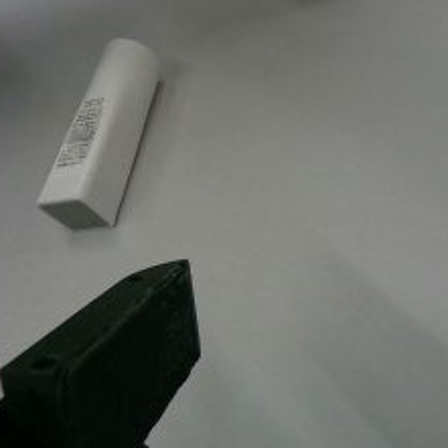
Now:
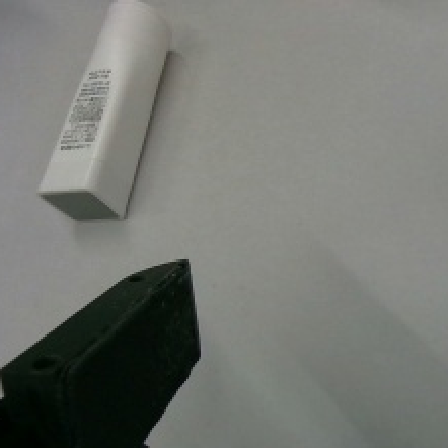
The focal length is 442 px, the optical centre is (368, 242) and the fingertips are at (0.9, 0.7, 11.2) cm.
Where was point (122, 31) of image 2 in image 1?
[115, 65]
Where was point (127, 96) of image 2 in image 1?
[117, 119]
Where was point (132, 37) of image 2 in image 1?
[123, 69]
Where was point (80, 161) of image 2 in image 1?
[73, 175]
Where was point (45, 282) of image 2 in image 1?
[42, 284]
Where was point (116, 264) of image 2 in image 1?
[108, 268]
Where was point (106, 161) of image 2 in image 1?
[96, 175]
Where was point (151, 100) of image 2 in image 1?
[141, 122]
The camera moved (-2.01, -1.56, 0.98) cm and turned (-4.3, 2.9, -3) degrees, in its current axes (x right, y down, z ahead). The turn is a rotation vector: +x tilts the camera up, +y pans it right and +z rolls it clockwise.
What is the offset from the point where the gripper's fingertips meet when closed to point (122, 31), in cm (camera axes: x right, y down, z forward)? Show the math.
In image 1: (115, 65)
Lens distortion: small
With the camera's turn undone = (115, 65) rotated by (4.3, -2.9, 3) degrees = (86, 4)
Disparity in x = 86 - 122 = -36 px
Pixels from centre = 86 - 368 = -282 px
Depth = (focal length · move right - pixels from centre · move ahead) / disparity = (442 · (-2.01) - (-282) · 0.98) / (-36) = (-888.42 - (-276.36)) / (-36) = -612.06 / (-36) = 17.0 cm
Right of the camera = (x - centre x) · depth / focal length = (122 - 368) · 17.0 / 442 = -9.5 cm
Down from the camera = (y - centre y) · depth / focal length = (31 - 242) · 17.0 / 442 = -8.1 cm
From the fingertips = (right, down, depth) - fingertips = (-9.5, -8.1, 17.0) - (0.9, 0.7, 11.2) = (-10.4, -8.8, 5.8) cm
Is that point where the fingertips would close? no
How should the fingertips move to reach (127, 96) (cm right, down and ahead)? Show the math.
In image 1: (117, 119)
Lens distortion: small
With the camera's turn undone = (117, 119) rotated by (4.3, -2.9, 3) degrees = (88, 63)
Disparity in x = 88 - 127 = -39 px
Pixels from centre = 88 - 368 = -280 px
Depth = (focal length · move right - pixels from centre · move ahead) / disparity = (442 · (-2.01) - (-280) · 0.98) / (-39) = (-888.42 - (-274.4)) / (-39) = -614.02 / (-39) = 15.7 cm
Right of the camera = (x - centre x) · depth / focal length = (127 - 368) · 15.7 / 442 = -8.6 cm
Down from the camera = (y - centre y) · depth / focal length = (96 - 242) · 15.7 / 442 = -5.2 cm
From the fingertips = (right, down, depth) - fingertips = (-8.6, -5.2, 15.7) - (0.9, 0.7, 11.2) = (-9.5, -5.9, 4.5) cm
Is that point where the fingertips would close? no
